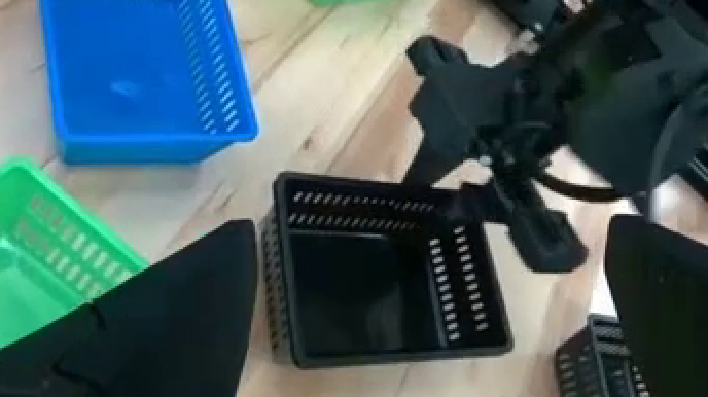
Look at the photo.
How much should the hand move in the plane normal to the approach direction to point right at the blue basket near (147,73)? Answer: Move 6.4 inches left and 2.4 inches down.
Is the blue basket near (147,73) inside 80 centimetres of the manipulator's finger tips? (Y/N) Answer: Y
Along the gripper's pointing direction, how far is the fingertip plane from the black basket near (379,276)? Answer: 12.4 inches ahead.
